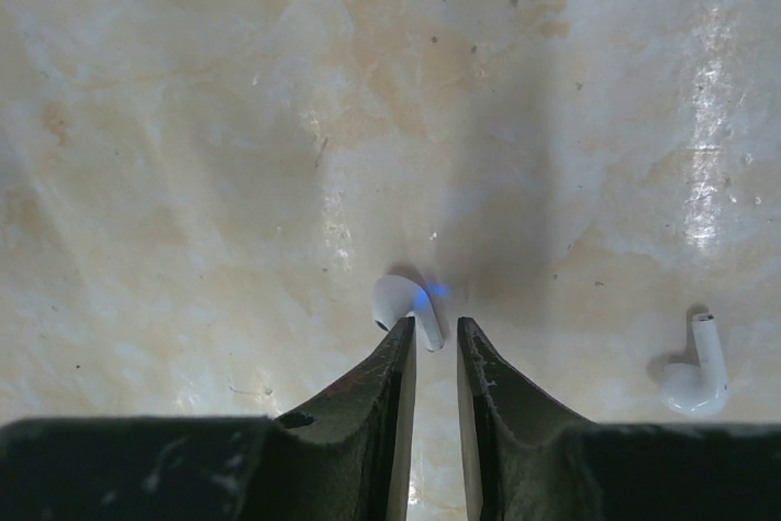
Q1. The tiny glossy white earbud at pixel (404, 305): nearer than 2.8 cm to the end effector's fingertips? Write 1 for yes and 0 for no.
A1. 1

